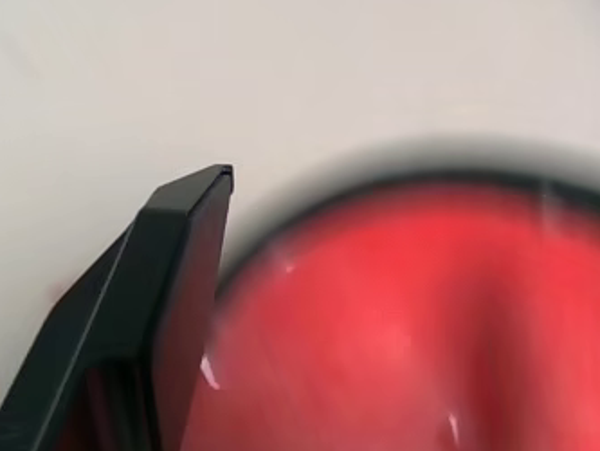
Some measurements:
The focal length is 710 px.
Query: please estimate depth for the red fabric located at (409,311)
(Unit: centimetres) Number only.
Result: 19.6
Query: What's the distance to pixel (510,450) from the camera position, in centimetres? Number only.
Result: 18.3
Query: How far back from the lens is pixel (350,235), in centimetres? Number only.
Result: 20.6
Query: Determine whether pixel (568,354) is positioned at a distance of less than 30 centimetres from the camera. Answer yes or no.
Result: yes
